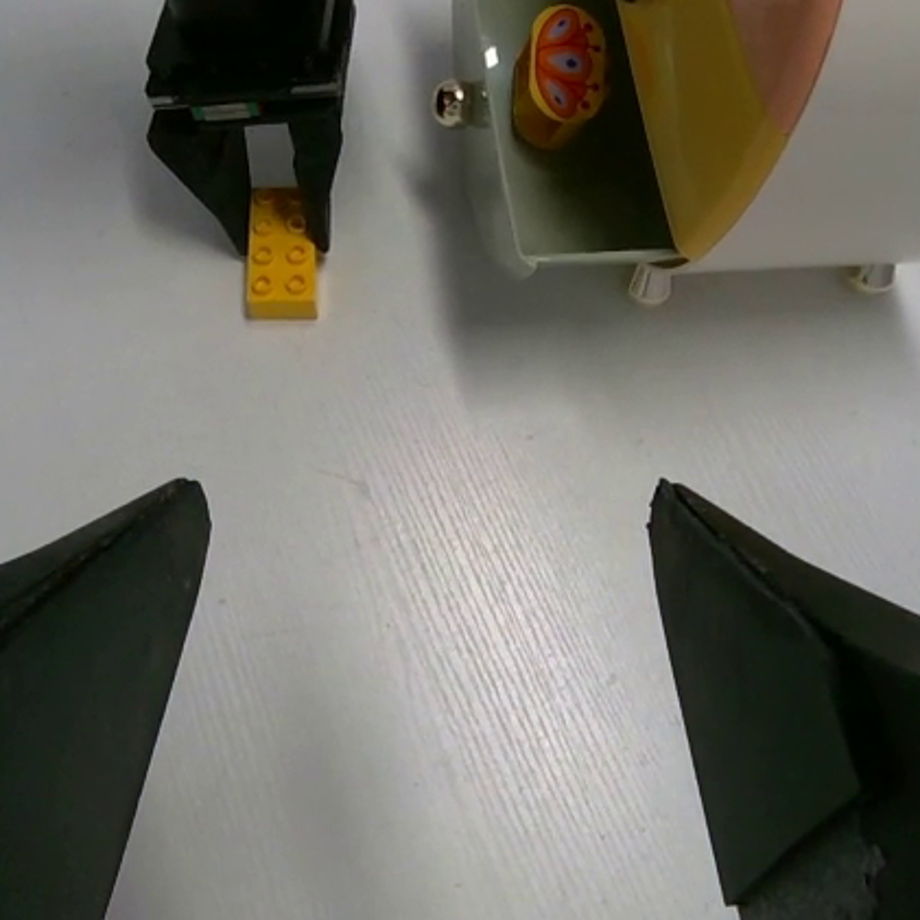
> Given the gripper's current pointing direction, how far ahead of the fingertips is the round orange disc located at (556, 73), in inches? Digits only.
12.2
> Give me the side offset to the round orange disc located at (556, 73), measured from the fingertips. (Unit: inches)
1.9 to the right
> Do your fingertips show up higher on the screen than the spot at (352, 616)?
yes
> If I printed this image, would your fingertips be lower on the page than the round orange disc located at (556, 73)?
yes
